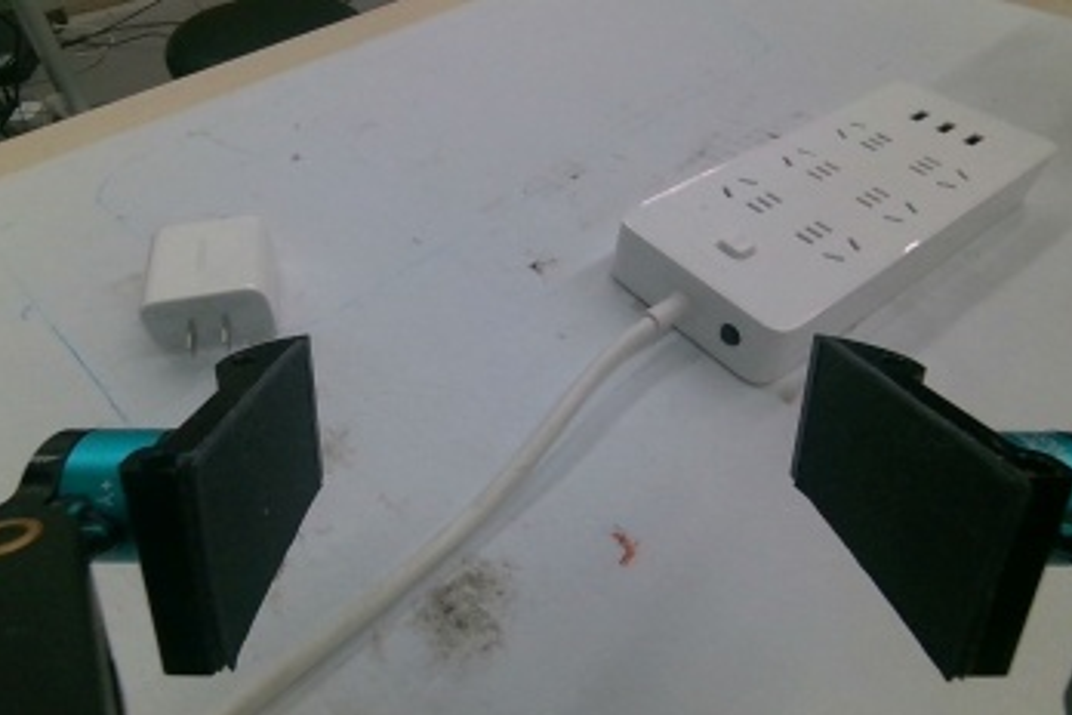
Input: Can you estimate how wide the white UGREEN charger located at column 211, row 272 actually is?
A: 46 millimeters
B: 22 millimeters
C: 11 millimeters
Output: A
